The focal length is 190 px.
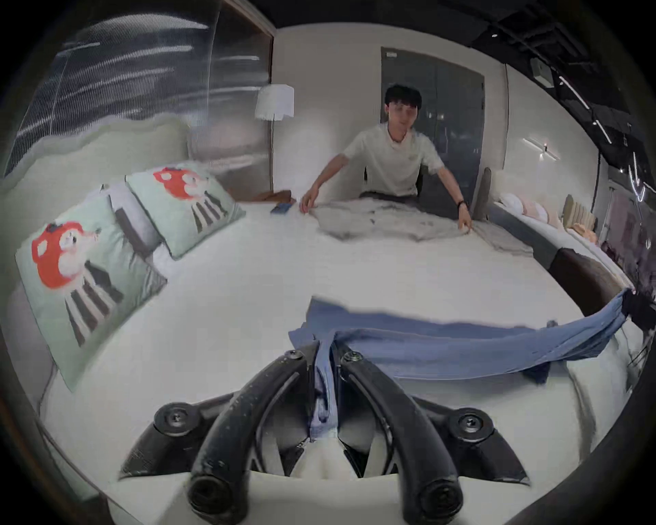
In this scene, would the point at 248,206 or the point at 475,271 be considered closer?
the point at 475,271

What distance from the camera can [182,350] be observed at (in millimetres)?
256

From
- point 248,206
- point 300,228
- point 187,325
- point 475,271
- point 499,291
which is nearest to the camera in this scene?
point 187,325

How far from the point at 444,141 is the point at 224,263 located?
2681 mm

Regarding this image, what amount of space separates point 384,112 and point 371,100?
0.22 meters

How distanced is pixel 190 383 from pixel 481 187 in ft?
10.47

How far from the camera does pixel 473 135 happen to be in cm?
170.4

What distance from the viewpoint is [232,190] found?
5.146 ft

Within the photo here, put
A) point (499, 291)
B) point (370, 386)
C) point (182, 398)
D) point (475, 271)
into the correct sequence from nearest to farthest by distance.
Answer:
1. point (370, 386)
2. point (182, 398)
3. point (499, 291)
4. point (475, 271)

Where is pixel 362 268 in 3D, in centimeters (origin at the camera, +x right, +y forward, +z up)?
(8.6, 49.1, -1.6)

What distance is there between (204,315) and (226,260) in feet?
0.69

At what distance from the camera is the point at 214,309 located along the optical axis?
1.144 ft

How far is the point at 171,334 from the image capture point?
27.8cm

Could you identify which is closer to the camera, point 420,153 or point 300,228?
point 300,228

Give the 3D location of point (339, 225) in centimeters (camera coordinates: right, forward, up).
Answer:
(4.2, 73.2, 14.1)

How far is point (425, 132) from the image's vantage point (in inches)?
72.42

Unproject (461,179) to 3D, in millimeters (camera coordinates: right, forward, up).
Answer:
(1790, 2066, 1110)

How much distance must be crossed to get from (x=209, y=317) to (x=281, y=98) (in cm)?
182.5

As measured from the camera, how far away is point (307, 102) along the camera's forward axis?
1.80m

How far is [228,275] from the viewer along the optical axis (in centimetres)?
45.0

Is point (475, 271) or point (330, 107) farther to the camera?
point (330, 107)

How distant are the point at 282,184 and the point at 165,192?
196.8 centimetres

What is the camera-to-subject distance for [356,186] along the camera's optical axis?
2237 millimetres
